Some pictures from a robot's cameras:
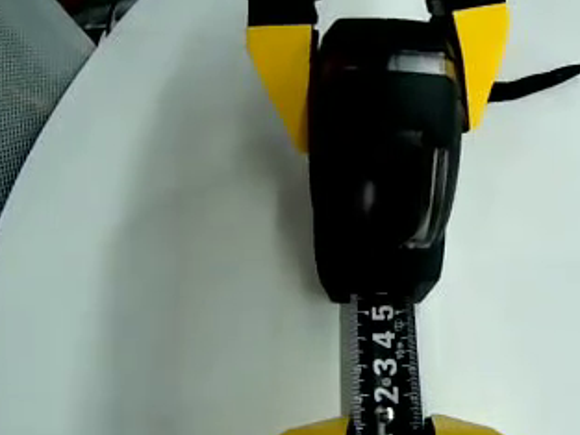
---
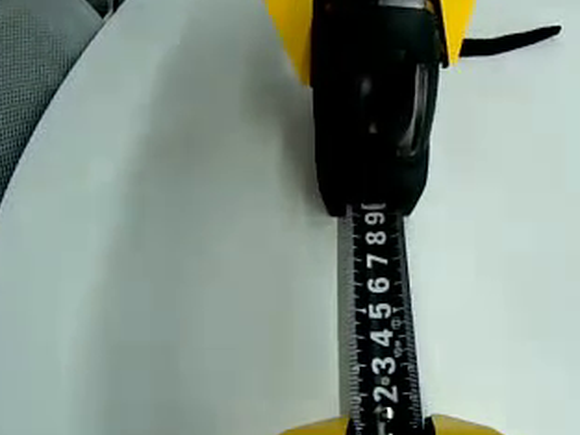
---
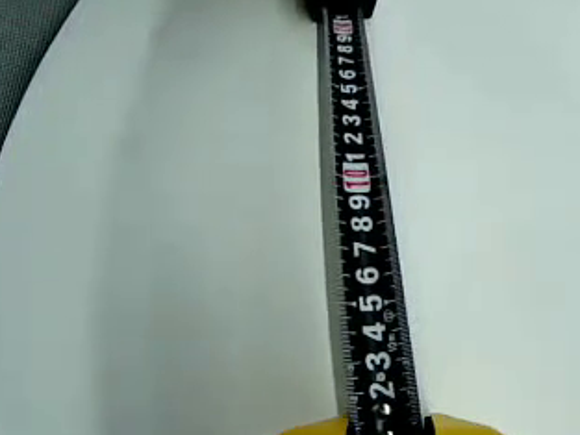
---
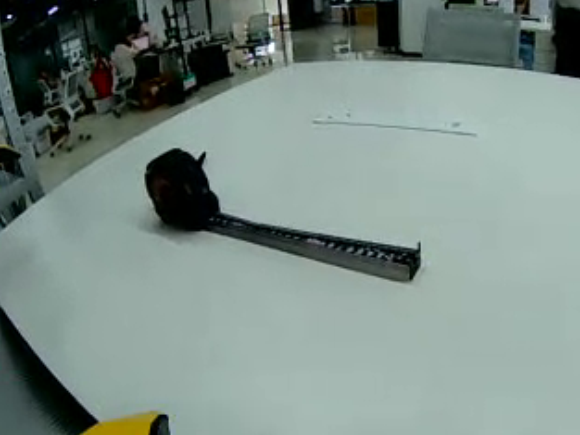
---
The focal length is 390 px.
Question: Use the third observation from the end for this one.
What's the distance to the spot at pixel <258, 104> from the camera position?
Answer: That's 215 millimetres.

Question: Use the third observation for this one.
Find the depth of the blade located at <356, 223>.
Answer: About 140 millimetres from the camera.

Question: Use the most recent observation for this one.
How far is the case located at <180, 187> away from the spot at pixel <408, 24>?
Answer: About 5603 millimetres, straight-line.

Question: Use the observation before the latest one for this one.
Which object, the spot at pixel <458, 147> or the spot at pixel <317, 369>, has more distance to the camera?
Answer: The farther one is the spot at pixel <458, 147>.

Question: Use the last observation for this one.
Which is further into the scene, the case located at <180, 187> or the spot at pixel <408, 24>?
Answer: the spot at pixel <408, 24>

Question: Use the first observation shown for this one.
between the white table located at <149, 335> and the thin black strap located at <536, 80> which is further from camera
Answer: The thin black strap sits farther back.

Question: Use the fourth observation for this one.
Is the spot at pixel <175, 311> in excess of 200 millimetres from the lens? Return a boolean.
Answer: True

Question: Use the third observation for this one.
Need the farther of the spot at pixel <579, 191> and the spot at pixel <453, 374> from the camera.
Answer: Probably the spot at pixel <579, 191>.

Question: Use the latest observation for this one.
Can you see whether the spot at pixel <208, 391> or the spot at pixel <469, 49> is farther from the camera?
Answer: It would be the spot at pixel <469, 49>.

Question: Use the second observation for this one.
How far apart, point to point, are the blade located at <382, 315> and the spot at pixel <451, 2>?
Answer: Estimated: 132 millimetres.

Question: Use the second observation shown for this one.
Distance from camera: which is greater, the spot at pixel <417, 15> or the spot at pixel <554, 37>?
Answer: The spot at pixel <554, 37> is further away.

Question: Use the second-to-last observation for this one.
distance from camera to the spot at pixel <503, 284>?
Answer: 133 millimetres or so.

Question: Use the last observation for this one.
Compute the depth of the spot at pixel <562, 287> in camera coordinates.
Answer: 260 millimetres, roughly.

